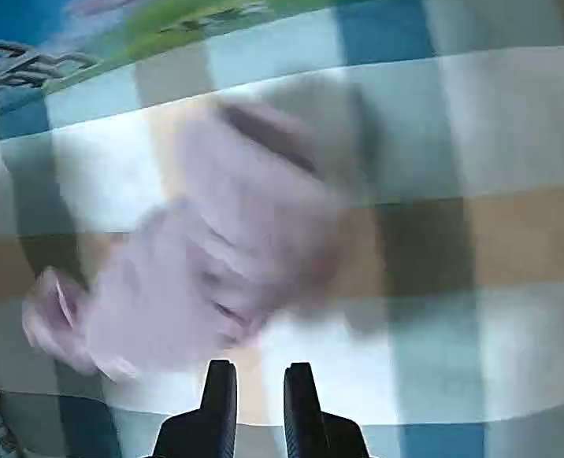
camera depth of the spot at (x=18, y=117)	16.8 centimetres
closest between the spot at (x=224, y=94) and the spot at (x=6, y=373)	the spot at (x=224, y=94)
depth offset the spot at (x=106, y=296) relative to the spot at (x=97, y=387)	-3.4 centimetres
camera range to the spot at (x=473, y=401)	14.2 centimetres
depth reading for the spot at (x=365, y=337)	14.8 centimetres
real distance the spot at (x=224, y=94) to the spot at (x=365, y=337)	8.7 centimetres
